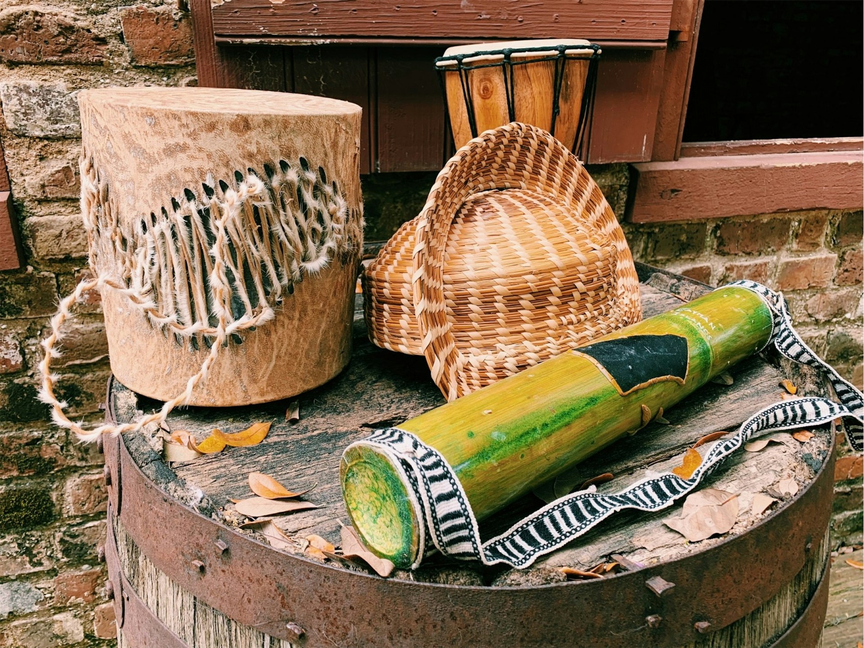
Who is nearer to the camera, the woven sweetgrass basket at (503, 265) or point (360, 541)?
point (360, 541)
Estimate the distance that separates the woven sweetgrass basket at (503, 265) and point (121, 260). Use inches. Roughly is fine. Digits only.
13
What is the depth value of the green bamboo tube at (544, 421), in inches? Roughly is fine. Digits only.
30
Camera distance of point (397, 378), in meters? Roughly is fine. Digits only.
0.95
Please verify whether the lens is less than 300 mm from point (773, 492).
No.
